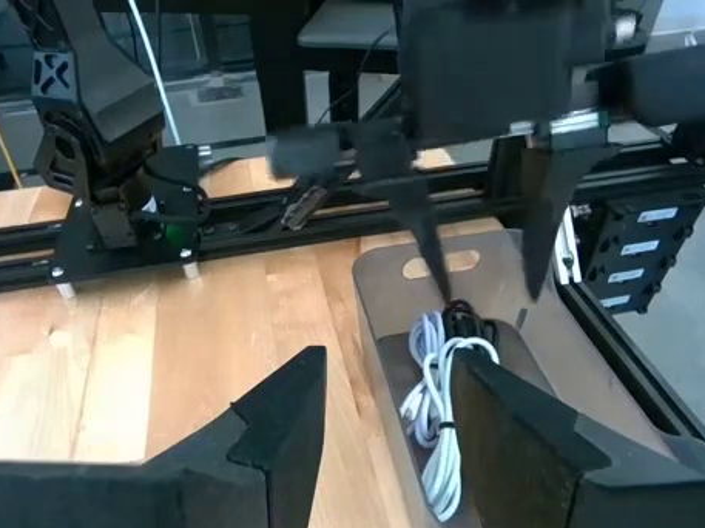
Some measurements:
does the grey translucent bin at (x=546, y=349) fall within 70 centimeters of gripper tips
yes
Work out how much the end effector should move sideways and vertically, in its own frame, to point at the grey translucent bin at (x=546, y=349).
right 14.0 centimeters, then down 11.8 centimeters
